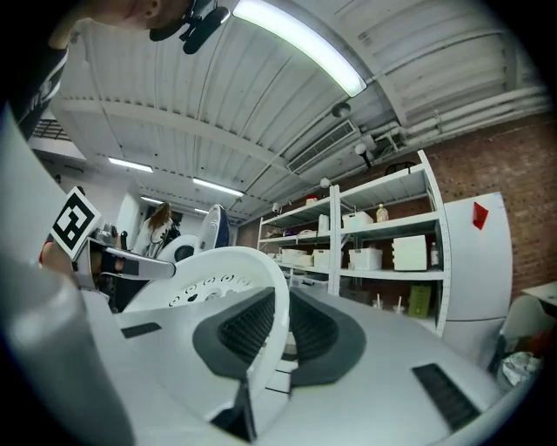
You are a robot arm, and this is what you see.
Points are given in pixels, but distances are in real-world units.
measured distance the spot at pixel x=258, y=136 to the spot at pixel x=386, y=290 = 277 centimetres
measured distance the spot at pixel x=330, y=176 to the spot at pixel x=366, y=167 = 64 centimetres
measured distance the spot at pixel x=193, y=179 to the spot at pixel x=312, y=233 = 266 centimetres
